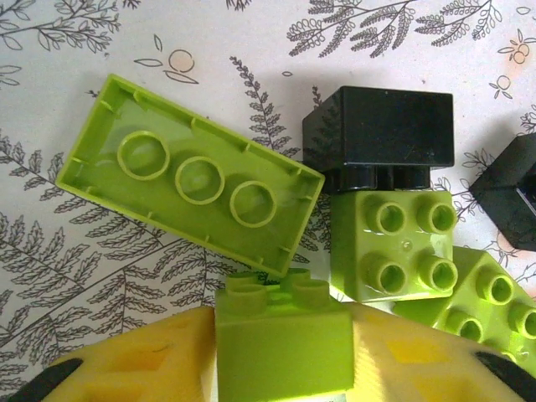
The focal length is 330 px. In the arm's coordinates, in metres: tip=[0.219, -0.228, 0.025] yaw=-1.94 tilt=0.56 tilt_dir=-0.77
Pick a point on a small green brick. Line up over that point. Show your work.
Small green brick: at (488, 310)
Going straight down, the gripper lands at: (277, 320)
Gap right in the picture ≈ 0.064 m
Gap up in the picture ≈ 0.000 m
Picture right, in the arm's axes = (cos(yaw), sin(yaw)) = (cos(-1.94), sin(-1.94)) = (-0.361, -0.933)
Picture up, in the arm's axes = (-sin(yaw), cos(yaw)) = (0.933, -0.361)
Move = gap right × picture right + gap up × picture up = 0.064 × (-0.361, -0.933) + 0.000 × (0.933, -0.361) = (-0.023, -0.060) m
Goal = tip + move = (0.219, -0.228) + (-0.023, -0.060) = (0.196, -0.288) m
Distance to move = √((-0.023)² + (-0.060)²) = 0.064 m
Lined up already (within 0.02 m)? 0.064 ≥ 0.02, so no
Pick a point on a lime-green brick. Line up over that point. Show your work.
Lime-green brick: at (391, 236)
Going straight down, the gripper lands at: (277, 320)
Gap right in the picture ≈ 0.031 m
Gap up in the picture ≈ 0.024 m
Picture right, in the arm's axes = (cos(yaw), sin(yaw)) = (cos(-1.94), sin(-1.94)) = (-0.361, -0.933)
Picture up, in the arm's axes = (-sin(yaw), cos(yaw)) = (0.933, -0.361)
Move = gap right × picture right + gap up × picture up = 0.031 × (-0.361, -0.933) + 0.024 × (0.933, -0.361) = (0.011, -0.038) m
Goal = tip + move = (0.219, -0.228) + (0.011, -0.038) = (0.230, -0.266) m
Distance to move = √(0.011² + (-0.038)²) = 0.040 m
Lined up already (within 0.02 m)? 0.040 ≥ 0.02, so no
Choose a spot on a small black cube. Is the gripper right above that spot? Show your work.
Small black cube: at (373, 138)
Going straight down, the gripper lands at: (277, 320)
Gap right in the picture ≈ 0.020 m
Gap up in the picture ≈ 0.049 m
Picture right, in the arm's axes = (cos(yaw), sin(yaw)) = (cos(-1.94), sin(-1.94)) = (-0.361, -0.933)
Picture up, in the arm's axes = (-sin(yaw), cos(yaw)) = (0.933, -0.361)
Move = gap right × picture right + gap up × picture up = 0.020 × (-0.361, -0.933) + 0.049 × (0.933, -0.361) = (0.038, -0.036) m
Goal = tip + move = (0.219, -0.228) + (0.038, -0.036) = (0.257, -0.264) m
Distance to move = √(0.038² + (-0.036)²) = 0.052 m
Lined up (within 0.02 m)? 0.052 ≥ 0.02, so no
